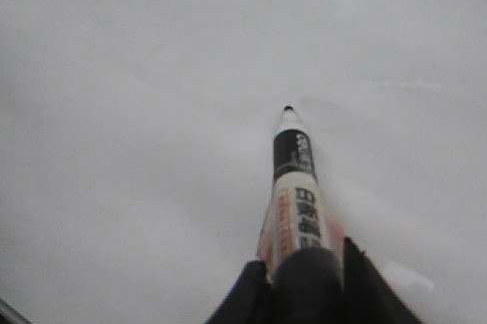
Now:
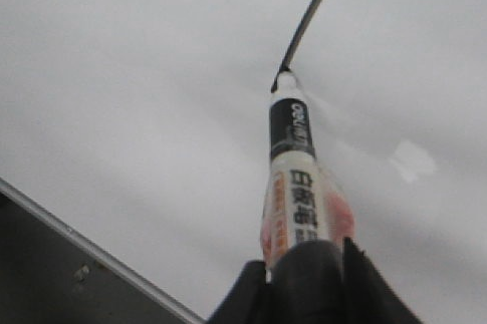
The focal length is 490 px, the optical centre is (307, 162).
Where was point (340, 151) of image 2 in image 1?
hidden
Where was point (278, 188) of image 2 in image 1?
moved
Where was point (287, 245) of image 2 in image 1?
moved
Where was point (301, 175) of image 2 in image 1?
moved
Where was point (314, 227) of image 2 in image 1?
moved
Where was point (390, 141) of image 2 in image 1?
hidden
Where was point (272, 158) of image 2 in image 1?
moved
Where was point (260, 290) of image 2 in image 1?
on the gripper
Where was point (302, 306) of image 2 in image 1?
on the gripper
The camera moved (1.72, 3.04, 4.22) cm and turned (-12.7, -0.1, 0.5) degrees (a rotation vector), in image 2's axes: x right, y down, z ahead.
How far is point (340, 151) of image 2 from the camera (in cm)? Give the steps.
Match in image 1: hidden, so can't triangulate
Depth: about 22.8 cm
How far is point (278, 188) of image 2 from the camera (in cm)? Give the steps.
Match in image 1: it moved, so can't triangulate
Depth: about 14.6 cm
